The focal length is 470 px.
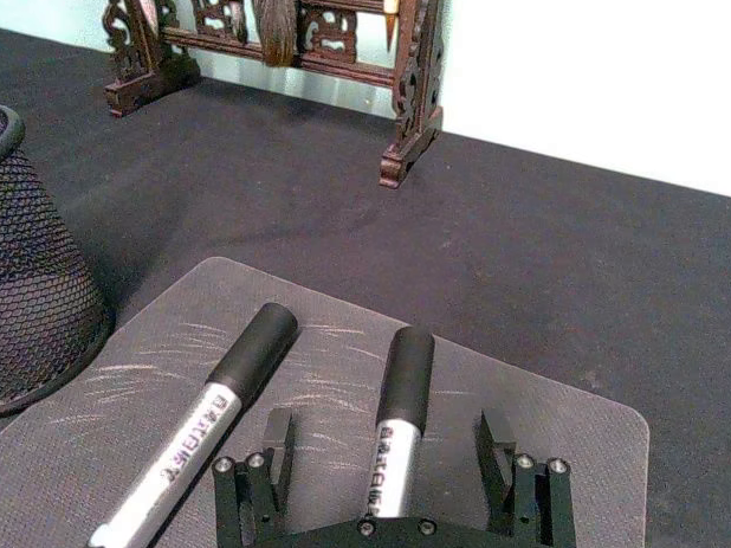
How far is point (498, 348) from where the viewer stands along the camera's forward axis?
219 mm

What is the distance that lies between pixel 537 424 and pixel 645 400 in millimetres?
52

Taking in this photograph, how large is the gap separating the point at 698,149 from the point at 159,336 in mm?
356

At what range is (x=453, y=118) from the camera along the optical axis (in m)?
0.38

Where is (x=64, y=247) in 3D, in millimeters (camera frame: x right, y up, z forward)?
(-124, 11, 190)

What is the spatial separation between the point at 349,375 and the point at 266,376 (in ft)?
0.12

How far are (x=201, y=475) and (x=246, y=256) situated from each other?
125mm

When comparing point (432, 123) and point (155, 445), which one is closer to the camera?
point (155, 445)

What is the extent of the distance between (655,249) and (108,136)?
0.40 metres

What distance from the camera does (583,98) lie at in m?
0.33

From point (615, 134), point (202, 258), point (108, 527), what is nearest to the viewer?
point (108, 527)

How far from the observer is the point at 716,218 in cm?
30.3

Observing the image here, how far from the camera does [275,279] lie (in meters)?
0.25

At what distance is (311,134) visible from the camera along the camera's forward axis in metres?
0.38

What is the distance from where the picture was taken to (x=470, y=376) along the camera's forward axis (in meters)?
0.21

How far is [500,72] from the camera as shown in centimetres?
34.3

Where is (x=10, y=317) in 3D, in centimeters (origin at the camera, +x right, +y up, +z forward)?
(-13.1, -1.6, 17.0)

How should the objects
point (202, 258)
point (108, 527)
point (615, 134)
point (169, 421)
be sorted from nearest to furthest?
point (108, 527) < point (169, 421) < point (202, 258) < point (615, 134)

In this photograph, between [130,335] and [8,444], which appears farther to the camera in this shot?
[130,335]

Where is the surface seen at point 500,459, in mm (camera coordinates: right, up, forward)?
(42, -58, 143)

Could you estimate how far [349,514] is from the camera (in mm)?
164

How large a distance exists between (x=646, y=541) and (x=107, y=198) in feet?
1.10

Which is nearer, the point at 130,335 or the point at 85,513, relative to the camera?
the point at 85,513
